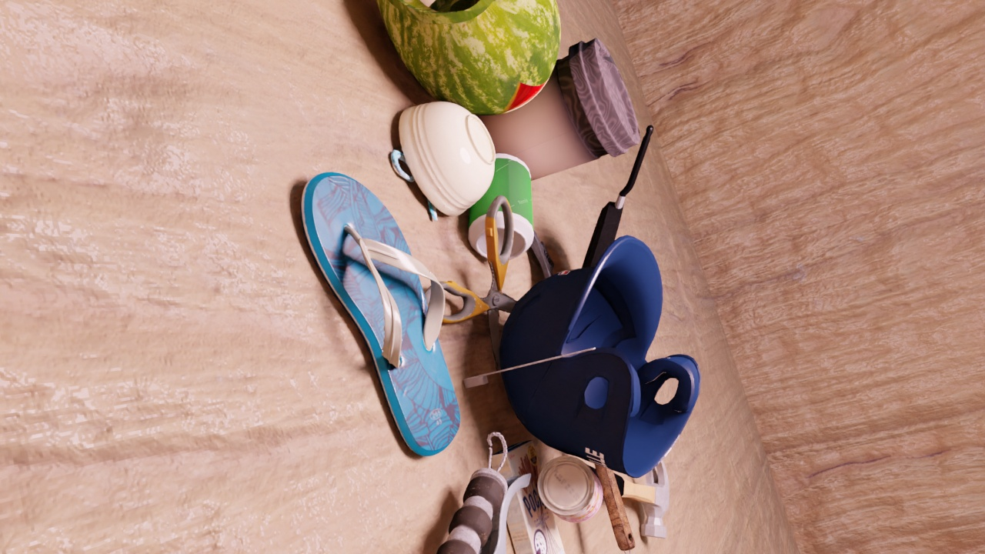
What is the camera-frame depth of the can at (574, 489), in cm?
81.7
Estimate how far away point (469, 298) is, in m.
0.863
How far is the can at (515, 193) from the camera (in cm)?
97.5
